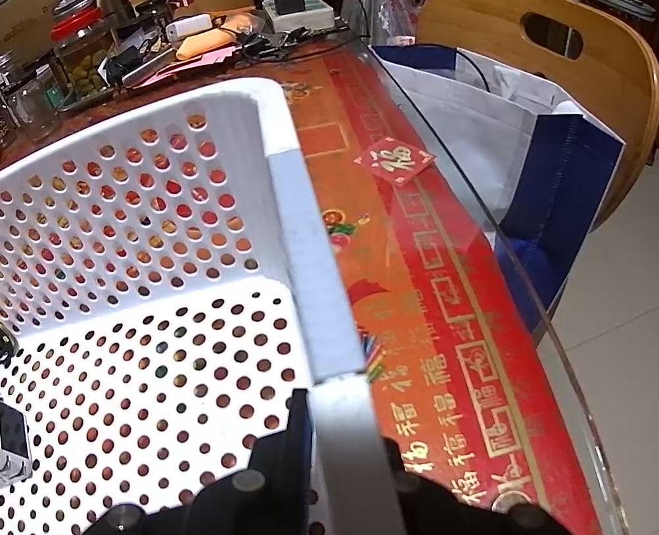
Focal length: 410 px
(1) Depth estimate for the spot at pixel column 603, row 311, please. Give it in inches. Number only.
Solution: 38.1
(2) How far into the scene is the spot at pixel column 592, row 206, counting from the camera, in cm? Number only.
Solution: 35.0
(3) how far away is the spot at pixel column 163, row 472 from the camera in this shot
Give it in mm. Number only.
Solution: 165
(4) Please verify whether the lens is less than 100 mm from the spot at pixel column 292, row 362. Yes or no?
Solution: No.
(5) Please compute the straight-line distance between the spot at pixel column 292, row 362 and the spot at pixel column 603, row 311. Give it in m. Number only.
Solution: 1.121
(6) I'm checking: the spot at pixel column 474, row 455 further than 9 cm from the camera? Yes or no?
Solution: Yes.
